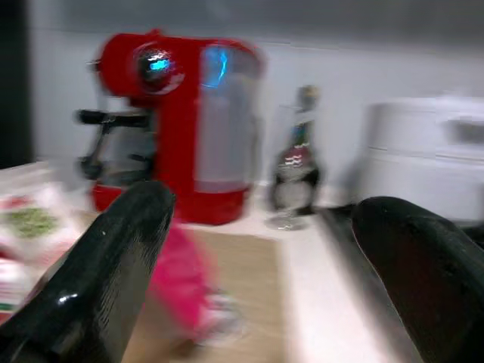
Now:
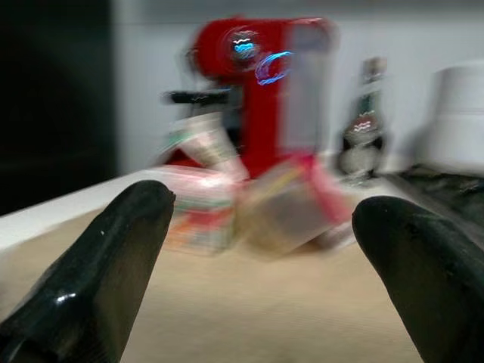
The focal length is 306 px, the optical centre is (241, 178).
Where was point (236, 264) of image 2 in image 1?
out of view
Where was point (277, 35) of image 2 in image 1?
[196, 56]
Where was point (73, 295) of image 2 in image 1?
on the gripper
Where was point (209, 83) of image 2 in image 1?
[119, 104]
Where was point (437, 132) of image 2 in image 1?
[369, 170]
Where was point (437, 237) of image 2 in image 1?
on the gripper
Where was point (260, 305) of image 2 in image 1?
out of view
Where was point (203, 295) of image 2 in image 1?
out of view
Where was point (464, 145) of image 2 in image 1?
[395, 186]
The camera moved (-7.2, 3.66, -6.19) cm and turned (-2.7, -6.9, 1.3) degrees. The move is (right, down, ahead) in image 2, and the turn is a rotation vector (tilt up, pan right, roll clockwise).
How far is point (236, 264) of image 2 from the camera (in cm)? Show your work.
Match in image 1: out of view, so can't triangulate
Estimated depth: about 24.5 cm
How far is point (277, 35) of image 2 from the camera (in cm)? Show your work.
Match in image 1: (196, 56)
Lens distortion: small
Corrected for the turn = (196, 56) rotated by (2.7, 6.9, -1.3) degrees = (230, 41)
Shift in x = 230 - 277 = -47 px
Pixels from centre = 230 - 241 = -11 px
Depth = (focal length * move right - pixels from centre * move ahead) / shift = (306 * (-7.2) - (-11) * (-6.19)) / (-47) = (-2203.2 - 68.09) / (-47) = -2271.29 / (-47) = 48.3 cm
